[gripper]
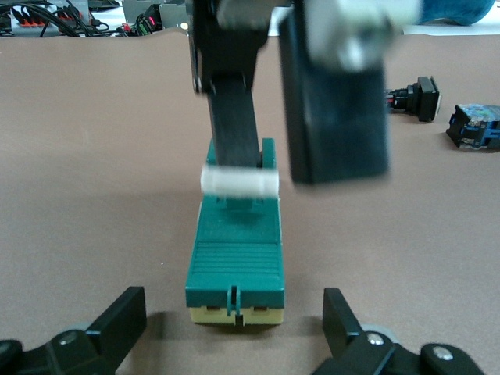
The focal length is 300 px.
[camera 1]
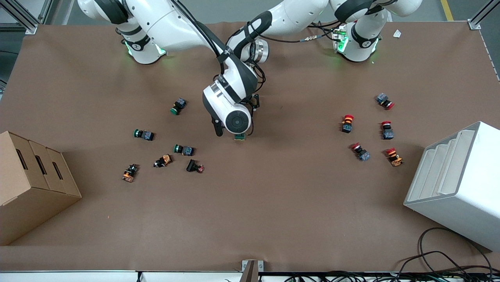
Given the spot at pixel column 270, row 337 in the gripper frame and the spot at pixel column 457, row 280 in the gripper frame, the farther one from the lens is the spot at pixel column 457, row 280 in the gripper frame.
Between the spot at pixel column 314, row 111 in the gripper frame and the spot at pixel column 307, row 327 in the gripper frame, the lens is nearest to the spot at pixel column 314, row 111 in the gripper frame.
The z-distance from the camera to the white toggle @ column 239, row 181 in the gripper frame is fifteen centimetres.
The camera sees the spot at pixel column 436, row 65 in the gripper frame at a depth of forty-nine centimetres.
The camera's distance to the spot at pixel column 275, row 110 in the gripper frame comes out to thirty-four centimetres.
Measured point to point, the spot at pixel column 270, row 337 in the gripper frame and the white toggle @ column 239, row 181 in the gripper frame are eight centimetres apart.
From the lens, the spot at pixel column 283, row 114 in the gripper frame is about thirty-four centimetres away.
